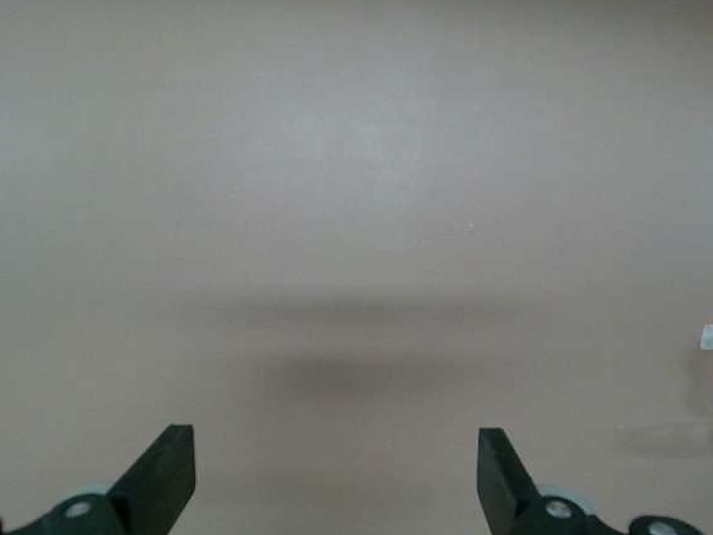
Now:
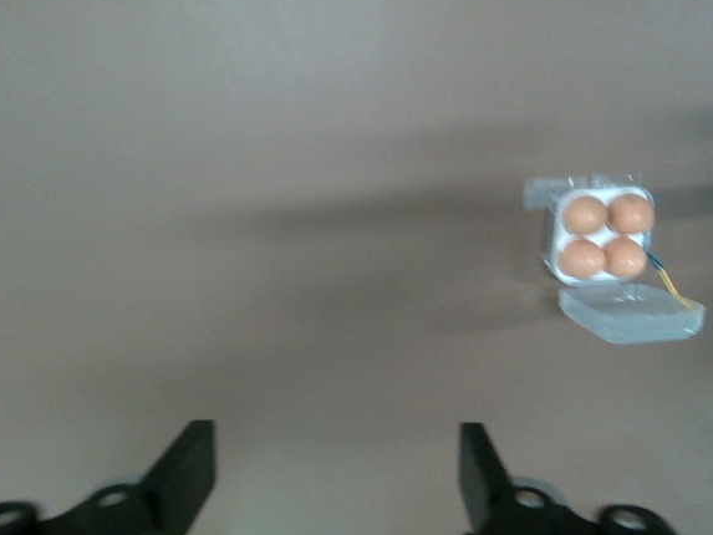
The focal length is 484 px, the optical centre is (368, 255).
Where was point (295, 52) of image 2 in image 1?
[526, 203]
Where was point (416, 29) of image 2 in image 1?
[624, 194]
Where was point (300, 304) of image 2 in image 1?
[495, 410]
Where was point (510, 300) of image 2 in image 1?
[683, 431]
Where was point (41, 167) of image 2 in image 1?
[311, 270]
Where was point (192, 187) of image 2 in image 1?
[425, 299]
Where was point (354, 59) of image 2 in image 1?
[572, 212]
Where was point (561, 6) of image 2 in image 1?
out of view
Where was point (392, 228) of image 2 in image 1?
[584, 352]
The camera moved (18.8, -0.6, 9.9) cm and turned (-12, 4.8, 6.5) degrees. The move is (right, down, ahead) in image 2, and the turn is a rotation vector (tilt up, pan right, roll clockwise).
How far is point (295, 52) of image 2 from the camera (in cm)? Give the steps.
Match in image 1: (526, 203)
Lens distortion: small
With the camera's turn undone = (526, 203) rotated by (12, -4.8, -6.5) degrees = (476, 83)
Shift in x = 476 - 295 = 181 px
Pixels from centre = 476 - 368 = 108 px
Depth = (focal length * move right - pixels from centre * move ahead) / shift = (484 * 18.8 - 108 * 9.9) / 181 = (9099.2 - 1069.2) / 181 = 8030 / 181 = 44.4 cm
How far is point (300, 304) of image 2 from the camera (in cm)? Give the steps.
Match in image 1: (495, 410)
Lens distortion: small
With the camera's turn undone = (495, 410) rotated by (12, -4.8, -6.5) degrees = (458, 290)
Shift in x = 458 - 300 = 158 px
Pixels from centre = 458 - 368 = 90 px
Depth = (focal length * move right - pixels from centre * move ahead) / shift = (484 * 18.8 - 90 * 9.9) / 158 = (9099.2 - 891) / 158 = 8208.2 / 158 = 52.0 cm
